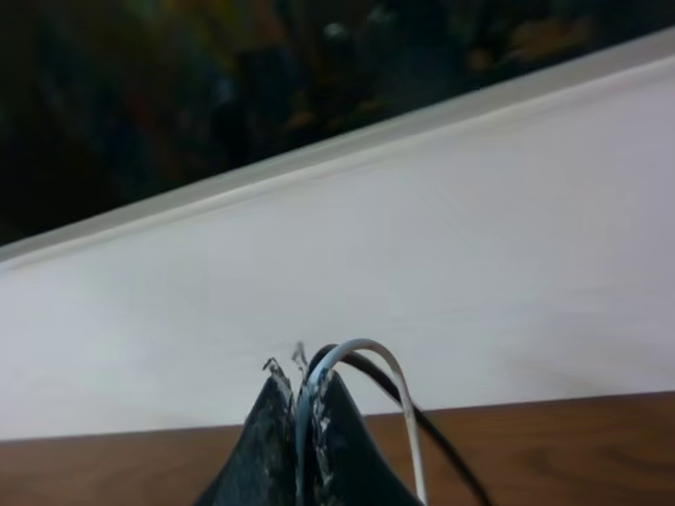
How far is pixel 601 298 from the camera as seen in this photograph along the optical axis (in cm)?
51.7

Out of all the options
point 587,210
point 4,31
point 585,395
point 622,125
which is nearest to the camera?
point 622,125

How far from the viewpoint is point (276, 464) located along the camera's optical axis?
6.4 cm

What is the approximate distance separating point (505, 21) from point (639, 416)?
561 mm

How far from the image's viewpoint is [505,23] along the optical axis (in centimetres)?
70.5

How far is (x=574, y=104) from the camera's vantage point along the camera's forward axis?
429 mm

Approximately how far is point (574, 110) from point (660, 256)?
0.589 feet

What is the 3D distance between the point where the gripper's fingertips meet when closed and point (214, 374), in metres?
0.609

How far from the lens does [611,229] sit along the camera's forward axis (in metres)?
0.478

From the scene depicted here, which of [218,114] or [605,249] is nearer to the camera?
[605,249]

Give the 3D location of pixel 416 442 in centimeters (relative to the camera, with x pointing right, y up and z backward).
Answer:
(9.9, -24.0, -58.9)

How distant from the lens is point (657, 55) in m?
0.414

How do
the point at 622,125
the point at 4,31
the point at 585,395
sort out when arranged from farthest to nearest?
the point at 4,31 → the point at 585,395 → the point at 622,125

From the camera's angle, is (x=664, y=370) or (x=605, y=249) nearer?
(x=605, y=249)

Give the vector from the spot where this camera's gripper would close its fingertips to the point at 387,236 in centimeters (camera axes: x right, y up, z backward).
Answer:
(6.3, 5.3, -42.2)

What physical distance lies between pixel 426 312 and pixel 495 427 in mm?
169

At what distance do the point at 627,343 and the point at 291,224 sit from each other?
0.400m

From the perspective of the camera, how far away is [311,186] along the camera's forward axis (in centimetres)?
50.1

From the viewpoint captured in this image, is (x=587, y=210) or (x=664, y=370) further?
(x=664, y=370)

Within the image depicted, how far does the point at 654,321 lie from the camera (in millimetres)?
521

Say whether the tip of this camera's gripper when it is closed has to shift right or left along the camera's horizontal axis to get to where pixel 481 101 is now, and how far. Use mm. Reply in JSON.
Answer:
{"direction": "right", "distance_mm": 149}

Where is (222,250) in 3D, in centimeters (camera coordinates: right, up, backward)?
(-14.3, 0.3, -55.6)

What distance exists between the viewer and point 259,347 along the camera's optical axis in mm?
622

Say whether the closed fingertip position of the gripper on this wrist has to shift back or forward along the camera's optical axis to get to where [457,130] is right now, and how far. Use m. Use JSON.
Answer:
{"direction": "forward", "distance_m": 0.358}

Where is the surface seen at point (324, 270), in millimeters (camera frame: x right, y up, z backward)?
(-17, -21, -548)

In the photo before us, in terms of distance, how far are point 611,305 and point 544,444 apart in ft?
0.570

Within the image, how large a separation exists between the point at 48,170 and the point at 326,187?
0.750 metres
